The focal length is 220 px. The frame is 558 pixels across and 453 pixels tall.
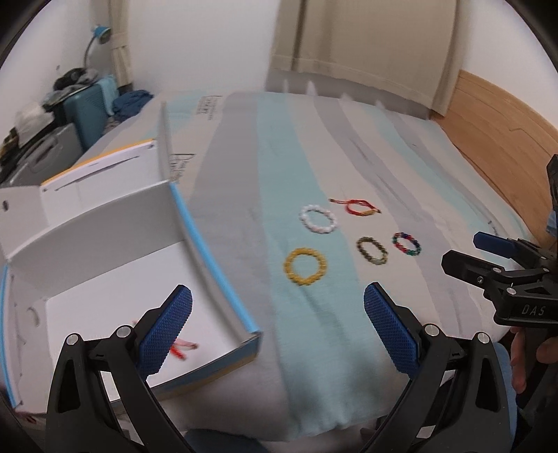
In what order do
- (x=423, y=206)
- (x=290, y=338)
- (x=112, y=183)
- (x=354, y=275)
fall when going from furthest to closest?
(x=423, y=206)
(x=112, y=183)
(x=354, y=275)
(x=290, y=338)

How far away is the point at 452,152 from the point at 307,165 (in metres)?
1.07

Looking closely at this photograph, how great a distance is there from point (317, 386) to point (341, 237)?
0.25 m

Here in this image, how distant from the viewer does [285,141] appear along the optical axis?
0.66 meters

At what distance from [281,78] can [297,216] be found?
102.6 centimetres

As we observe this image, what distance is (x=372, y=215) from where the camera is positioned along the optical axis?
0.43 meters

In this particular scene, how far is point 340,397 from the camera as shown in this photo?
0.654ft

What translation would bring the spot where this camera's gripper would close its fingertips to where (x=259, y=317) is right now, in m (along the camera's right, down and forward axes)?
(-0.023, 0.083, 0.136)

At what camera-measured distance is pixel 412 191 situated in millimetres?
542

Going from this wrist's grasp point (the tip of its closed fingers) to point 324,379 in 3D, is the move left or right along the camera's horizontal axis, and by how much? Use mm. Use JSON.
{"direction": "right", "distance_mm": 59}

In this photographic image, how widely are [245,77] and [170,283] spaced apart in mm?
1156

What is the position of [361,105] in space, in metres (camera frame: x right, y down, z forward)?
(0.495, -0.728, 1.043)

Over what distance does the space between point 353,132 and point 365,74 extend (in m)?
0.50

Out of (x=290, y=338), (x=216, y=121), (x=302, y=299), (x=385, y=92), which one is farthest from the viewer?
(x=385, y=92)

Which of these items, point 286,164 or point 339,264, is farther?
point 286,164

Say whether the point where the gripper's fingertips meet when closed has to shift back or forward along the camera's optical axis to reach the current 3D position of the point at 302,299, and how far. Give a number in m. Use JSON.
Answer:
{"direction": "forward", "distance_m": 0.162}

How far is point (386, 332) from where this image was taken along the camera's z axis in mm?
80

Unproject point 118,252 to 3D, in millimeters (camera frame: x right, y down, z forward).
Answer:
(-248, 36, 267)

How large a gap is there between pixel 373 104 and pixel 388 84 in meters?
0.20

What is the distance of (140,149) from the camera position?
0.40 metres

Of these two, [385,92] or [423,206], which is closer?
[423,206]

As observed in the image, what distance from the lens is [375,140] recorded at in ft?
2.59

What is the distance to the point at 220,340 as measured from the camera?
236 millimetres

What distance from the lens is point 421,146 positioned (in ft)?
2.87

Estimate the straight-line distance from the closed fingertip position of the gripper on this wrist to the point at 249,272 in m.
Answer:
0.19

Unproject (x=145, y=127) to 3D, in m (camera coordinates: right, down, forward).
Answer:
(-0.552, -0.425, 0.699)
